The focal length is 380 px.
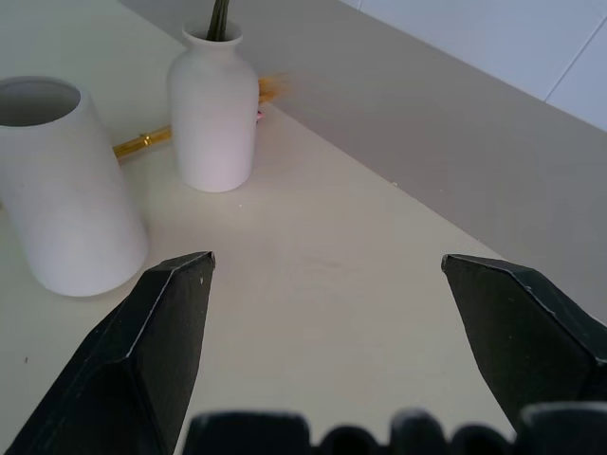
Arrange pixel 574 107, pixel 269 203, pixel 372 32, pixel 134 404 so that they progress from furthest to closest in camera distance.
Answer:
pixel 372 32 > pixel 574 107 > pixel 269 203 > pixel 134 404

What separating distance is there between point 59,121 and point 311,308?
0.685 ft

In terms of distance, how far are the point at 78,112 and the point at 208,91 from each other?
11.6cm

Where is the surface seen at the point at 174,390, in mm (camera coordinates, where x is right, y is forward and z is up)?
(-24, 72, -32)

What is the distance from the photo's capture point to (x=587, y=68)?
57.9 cm

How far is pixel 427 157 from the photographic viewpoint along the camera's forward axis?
0.47 meters

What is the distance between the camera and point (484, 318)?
0.09 m

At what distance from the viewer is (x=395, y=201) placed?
0.40 m

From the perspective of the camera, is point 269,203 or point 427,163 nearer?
point 269,203

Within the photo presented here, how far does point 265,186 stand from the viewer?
38.3 centimetres

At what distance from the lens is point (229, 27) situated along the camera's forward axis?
0.29 m

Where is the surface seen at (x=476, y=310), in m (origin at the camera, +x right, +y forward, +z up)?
(0.042, 0.088, -0.020)

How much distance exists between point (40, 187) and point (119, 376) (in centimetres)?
18.9

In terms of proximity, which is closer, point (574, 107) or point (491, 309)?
point (491, 309)

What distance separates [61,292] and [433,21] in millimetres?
734

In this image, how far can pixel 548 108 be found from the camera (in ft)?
2.06

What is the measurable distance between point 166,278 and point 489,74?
760 mm

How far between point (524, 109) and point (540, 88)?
0.07 m

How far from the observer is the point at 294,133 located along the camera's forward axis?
449mm

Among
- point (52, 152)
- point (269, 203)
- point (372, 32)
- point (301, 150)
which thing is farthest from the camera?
point (372, 32)

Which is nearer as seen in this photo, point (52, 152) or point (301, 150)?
point (52, 152)

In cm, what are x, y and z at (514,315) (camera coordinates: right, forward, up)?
(4.3, 7.4, -1.8)

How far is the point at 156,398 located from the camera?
6.5 centimetres
